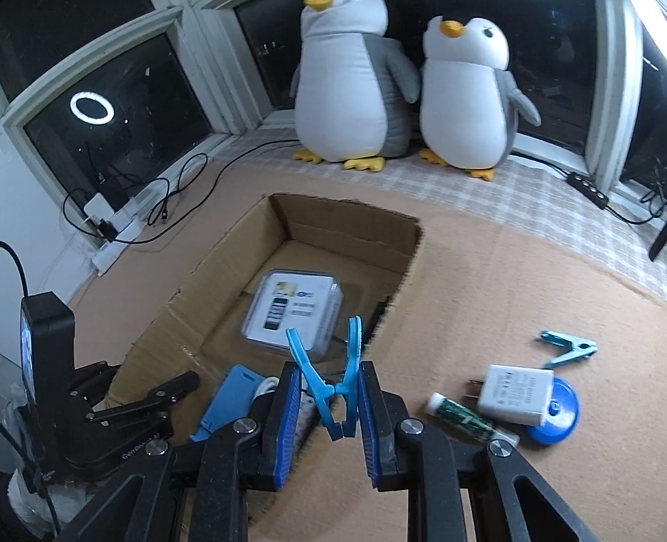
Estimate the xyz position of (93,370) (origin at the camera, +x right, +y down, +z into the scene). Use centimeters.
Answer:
(-21.9, 8.5, 18.8)

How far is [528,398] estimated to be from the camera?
139 millimetres

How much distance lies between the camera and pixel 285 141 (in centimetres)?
49.0

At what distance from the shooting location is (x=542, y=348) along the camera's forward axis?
0.612 ft

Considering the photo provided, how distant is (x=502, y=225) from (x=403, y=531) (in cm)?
29.4

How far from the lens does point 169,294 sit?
0.328 meters

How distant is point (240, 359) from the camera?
24.3 cm

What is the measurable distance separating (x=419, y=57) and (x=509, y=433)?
428 mm

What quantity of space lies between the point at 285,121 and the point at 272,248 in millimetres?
414

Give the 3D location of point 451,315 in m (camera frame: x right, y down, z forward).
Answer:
(0.098, 0.035, 0.228)

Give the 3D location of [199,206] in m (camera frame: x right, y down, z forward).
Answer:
(-0.224, -0.112, 0.449)

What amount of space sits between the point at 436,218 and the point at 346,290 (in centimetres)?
13.1

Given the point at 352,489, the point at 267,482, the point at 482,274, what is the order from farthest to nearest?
the point at 482,274 → the point at 352,489 → the point at 267,482

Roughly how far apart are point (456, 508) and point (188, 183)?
2.056 ft

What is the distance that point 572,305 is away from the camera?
19.9 cm

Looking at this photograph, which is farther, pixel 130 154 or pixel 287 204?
pixel 130 154

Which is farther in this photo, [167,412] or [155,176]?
[155,176]

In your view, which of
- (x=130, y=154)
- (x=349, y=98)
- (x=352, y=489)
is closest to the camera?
(x=352, y=489)

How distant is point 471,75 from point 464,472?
348 mm

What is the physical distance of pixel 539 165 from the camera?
1.075 ft

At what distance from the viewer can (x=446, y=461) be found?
58 millimetres

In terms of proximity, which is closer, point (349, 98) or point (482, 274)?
point (482, 274)

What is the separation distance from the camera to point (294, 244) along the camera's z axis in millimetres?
318
